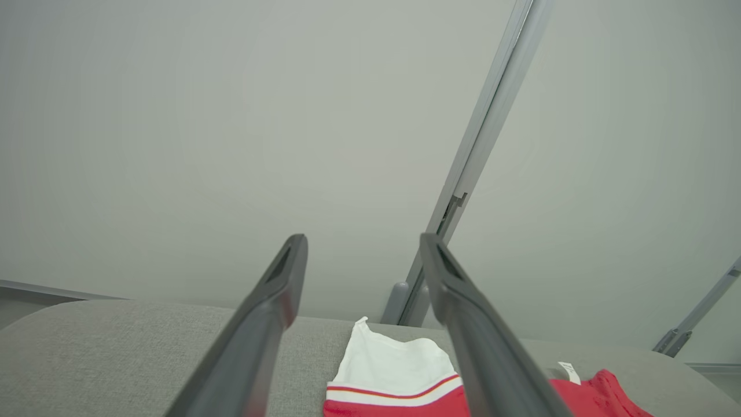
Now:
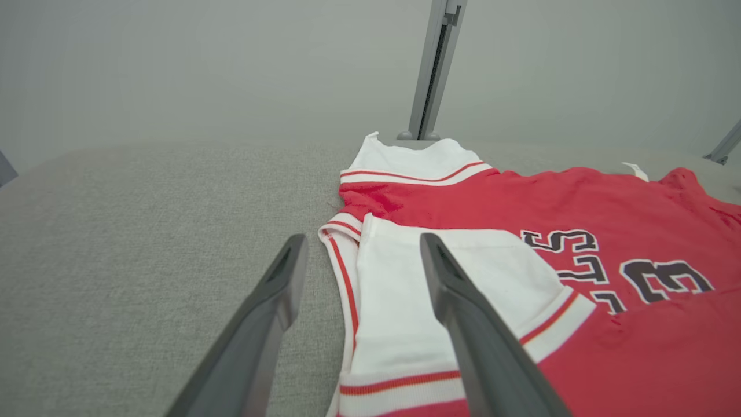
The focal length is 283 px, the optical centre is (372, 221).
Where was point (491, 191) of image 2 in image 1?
out of view
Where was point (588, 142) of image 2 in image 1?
[569, 309]
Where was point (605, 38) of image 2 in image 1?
[586, 229]
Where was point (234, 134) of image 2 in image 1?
[232, 262]
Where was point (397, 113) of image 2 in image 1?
[397, 266]
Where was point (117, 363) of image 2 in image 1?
out of view
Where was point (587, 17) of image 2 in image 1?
[571, 212]
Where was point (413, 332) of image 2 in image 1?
out of view
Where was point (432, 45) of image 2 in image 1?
[438, 217]
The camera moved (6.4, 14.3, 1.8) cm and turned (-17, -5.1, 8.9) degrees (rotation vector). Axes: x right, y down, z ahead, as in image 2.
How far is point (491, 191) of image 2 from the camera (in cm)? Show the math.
In image 1: out of view, so can't triangulate
Depth ~ 26.4 cm
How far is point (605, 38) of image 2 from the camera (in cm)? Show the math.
In image 1: (586, 229)
Lens distortion: too large to triangulate
Depth ~ 59.9 cm
